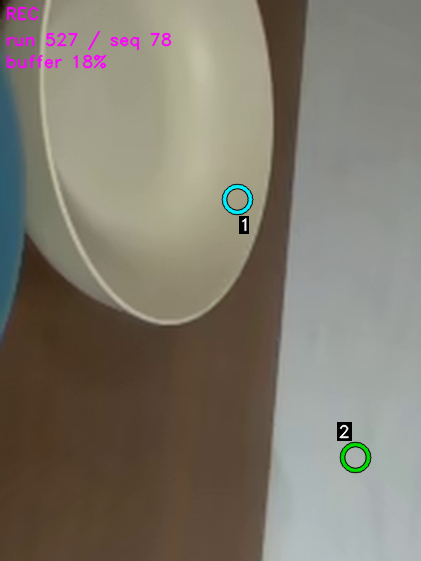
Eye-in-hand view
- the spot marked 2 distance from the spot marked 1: 223 mm
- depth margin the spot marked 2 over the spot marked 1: 127 mm
